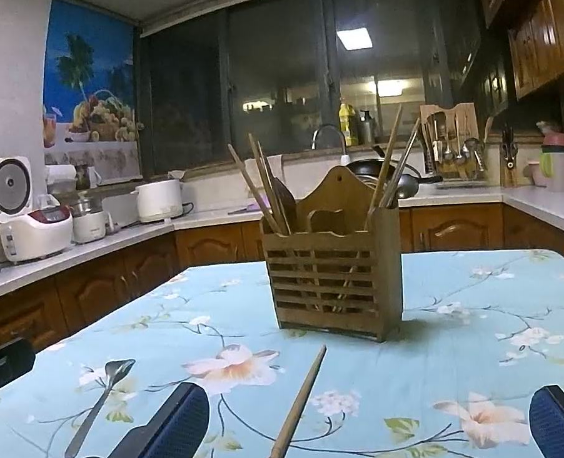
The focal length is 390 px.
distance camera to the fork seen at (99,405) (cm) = 32.1
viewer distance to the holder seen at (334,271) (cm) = 40.2
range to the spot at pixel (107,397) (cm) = 33.7
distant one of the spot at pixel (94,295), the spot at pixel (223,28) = spot at pixel (223,28)
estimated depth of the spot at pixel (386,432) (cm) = 23.0
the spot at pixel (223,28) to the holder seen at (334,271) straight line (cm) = 241.5
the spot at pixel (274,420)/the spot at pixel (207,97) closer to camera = spot at pixel (274,420)
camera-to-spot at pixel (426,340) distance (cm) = 35.7
